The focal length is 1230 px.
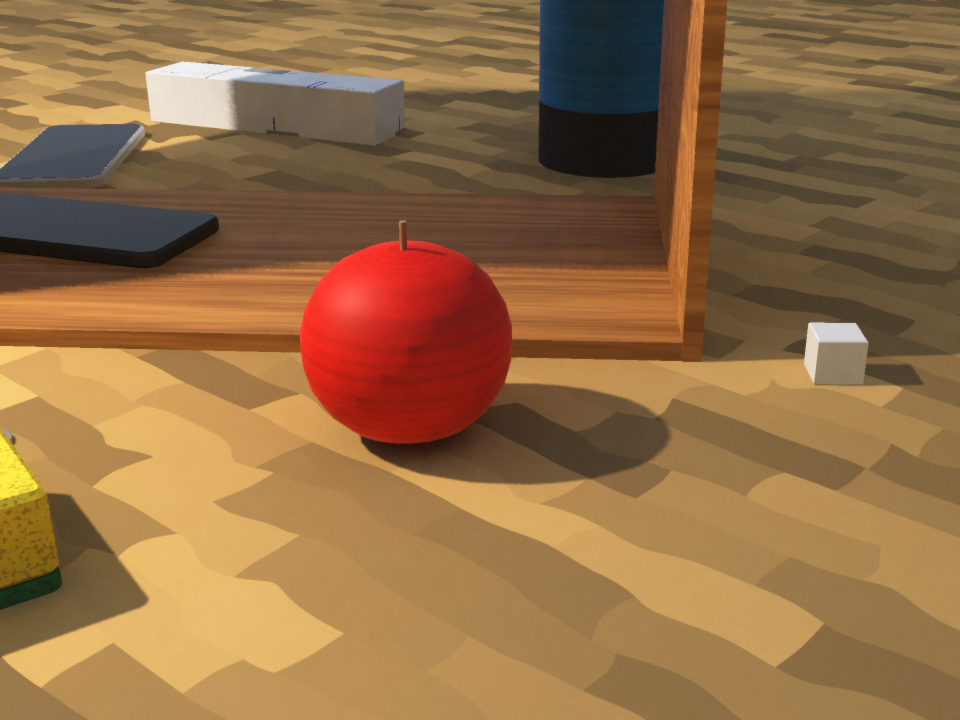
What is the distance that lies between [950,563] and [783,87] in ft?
2.31

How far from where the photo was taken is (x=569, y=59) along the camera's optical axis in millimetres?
746

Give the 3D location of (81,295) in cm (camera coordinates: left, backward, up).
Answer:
(18.3, -56.4, 3.0)

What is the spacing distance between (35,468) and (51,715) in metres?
0.14

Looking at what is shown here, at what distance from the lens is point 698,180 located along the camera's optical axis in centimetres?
47.9

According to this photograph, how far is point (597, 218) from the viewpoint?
26.12 inches

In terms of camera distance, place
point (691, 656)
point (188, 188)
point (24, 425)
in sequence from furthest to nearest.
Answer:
point (188, 188) > point (24, 425) > point (691, 656)

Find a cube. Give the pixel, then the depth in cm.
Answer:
(835, 353), 48.3 cm

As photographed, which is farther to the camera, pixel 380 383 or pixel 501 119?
pixel 501 119

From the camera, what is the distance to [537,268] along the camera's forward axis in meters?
0.59

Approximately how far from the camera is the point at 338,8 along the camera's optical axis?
1432 millimetres

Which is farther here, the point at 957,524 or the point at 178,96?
the point at 178,96

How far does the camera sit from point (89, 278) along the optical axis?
23.01 inches

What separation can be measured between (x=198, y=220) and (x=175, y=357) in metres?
0.14

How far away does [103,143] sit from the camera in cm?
82.3

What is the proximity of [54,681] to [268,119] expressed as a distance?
1.977 ft

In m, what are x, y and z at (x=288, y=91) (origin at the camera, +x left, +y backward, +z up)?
(0.133, -0.855, 0.187)

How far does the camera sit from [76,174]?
753 millimetres
